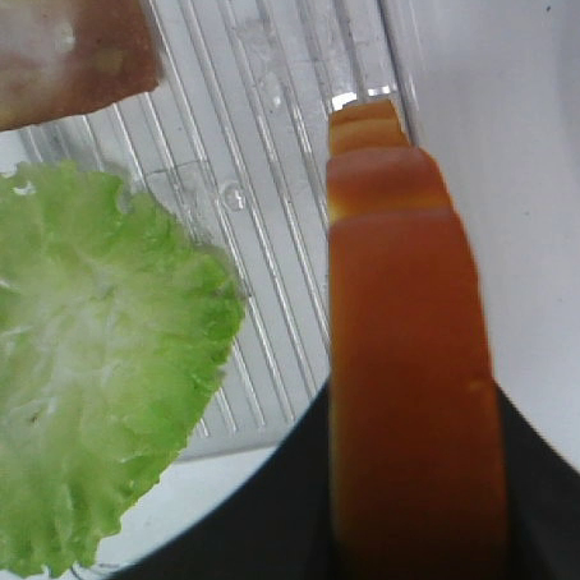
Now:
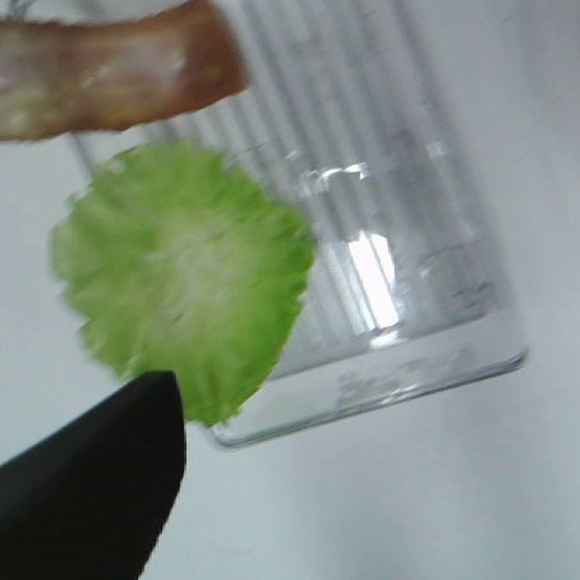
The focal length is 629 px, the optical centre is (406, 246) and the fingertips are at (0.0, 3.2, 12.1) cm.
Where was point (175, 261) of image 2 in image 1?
[38, 334]
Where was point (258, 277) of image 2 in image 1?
[163, 344]
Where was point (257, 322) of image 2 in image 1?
[159, 400]
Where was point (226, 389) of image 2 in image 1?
[102, 500]
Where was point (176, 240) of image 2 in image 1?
[42, 305]
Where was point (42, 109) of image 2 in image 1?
out of view
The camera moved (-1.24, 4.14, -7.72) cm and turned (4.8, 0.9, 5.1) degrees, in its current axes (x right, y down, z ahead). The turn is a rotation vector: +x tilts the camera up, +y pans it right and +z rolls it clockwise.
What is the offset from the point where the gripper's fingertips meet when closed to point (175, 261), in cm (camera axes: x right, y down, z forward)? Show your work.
Match in image 1: (38, 334)
Lens distortion: small
With the camera's turn undone = (38, 334) rotated by (-4.8, -0.9, -5.1) degrees = (30, 423)
Parallax in y = 423 - 261 = 162 px
Pixels from centre = 423 - 246 = 177 px
Depth = (focal length * move down - pixels from centre * move ahead) / parallax = (629 * 4.14 - 177 * (-7.72)) / 162 = (2604.06 - (-1366.44)) / 162 = 3970.5 / 162 = 24.5 cm
Right of the camera = (x - centre x) * depth / focal length = (175 - 406) * 24.5 / 629 = -9.0 cm
Down from the camera = (y - centre y) * depth / focal length = (261 - 246) * 24.5 / 629 = 0.6 cm
From the fingertips = (right, down, depth) - fingertips = (-9.0, 0.6, 24.5) - (0.0, 3.2, 12.1) = (-9.0, -2.6, 12.4) cm
Between the fingers? no
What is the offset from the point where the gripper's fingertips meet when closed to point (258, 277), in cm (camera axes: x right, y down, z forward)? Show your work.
Match in image 1: (163, 344)
Lens distortion: small
With the camera's turn undone = (163, 344) rotated by (-4.8, -0.9, -5.1) degrees = (159, 422)
Parallax in y = 422 - 277 = 145 px
Pixels from centre = 422 - 246 = 176 px
Depth = (focal length * move down - pixels from centre * move ahead) / parallax = (629 * 4.14 - 176 * (-7.72)) / 145 = (2604.06 - (-1358.72)) / 145 = 3962.78 / 145 = 27.3 cm
Right of the camera = (x - centre x) * depth / focal length = (258 - 406) * 27.3 / 629 = -6.4 cm
Down from the camera = (y - centre y) * depth / focal length = (277 - 246) * 27.3 / 629 = 1.3 cm
From the fingertips = (right, down, depth) - fingertips = (-6.4, 1.3, 27.3) - (0.0, 3.2, 12.1) = (-6.4, -1.9, 15.2) cm
Between the fingers? no
